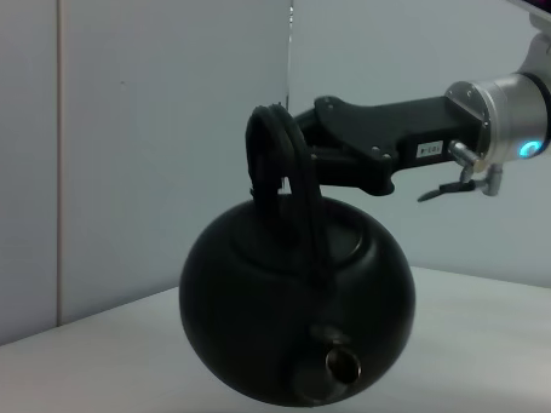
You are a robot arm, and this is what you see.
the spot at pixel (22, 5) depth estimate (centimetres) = 56
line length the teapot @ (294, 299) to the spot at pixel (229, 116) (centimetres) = 52
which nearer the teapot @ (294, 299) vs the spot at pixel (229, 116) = teapot @ (294, 299)
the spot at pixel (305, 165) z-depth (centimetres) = 34
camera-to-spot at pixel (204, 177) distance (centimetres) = 80
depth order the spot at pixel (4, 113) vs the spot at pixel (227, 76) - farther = spot at pixel (227, 76)
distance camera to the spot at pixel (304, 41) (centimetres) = 94
